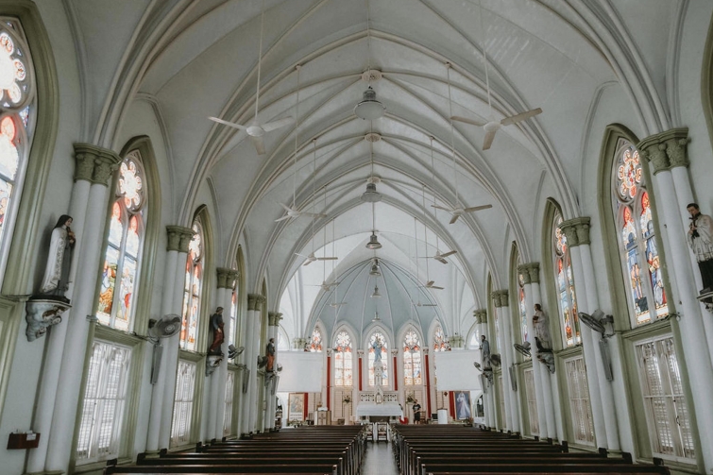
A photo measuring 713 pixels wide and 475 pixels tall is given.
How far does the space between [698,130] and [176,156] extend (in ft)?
39.2

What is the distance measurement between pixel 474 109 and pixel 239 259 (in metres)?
10.6

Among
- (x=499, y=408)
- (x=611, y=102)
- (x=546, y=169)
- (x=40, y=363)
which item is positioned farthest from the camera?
(x=499, y=408)

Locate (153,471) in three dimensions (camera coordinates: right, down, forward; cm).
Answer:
(-299, 345, 787)

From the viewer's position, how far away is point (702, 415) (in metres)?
9.15

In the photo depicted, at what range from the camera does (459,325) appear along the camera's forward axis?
109 ft

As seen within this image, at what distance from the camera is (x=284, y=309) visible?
38572mm

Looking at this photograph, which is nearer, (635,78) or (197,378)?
(635,78)

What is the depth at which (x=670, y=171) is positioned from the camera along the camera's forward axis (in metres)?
9.76

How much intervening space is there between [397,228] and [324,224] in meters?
5.58

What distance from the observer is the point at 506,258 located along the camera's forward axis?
70.2 feet

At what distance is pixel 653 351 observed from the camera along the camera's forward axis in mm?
11301

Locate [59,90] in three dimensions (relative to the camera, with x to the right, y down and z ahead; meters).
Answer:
(-5.17, -2.56, 9.27)

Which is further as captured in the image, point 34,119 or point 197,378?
point 197,378

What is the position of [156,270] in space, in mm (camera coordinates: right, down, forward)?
(-5002, 826, 13326)

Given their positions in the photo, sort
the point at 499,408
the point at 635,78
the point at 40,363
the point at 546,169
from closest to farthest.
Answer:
1. the point at 40,363
2. the point at 635,78
3. the point at 546,169
4. the point at 499,408

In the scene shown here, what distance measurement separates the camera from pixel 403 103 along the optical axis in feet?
60.1

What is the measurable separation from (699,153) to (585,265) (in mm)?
4957

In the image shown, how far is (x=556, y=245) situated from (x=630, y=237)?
14.4ft

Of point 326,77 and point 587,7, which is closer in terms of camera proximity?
point 587,7

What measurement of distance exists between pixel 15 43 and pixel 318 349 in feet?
105

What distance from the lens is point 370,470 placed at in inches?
652

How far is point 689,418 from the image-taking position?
9.60 metres
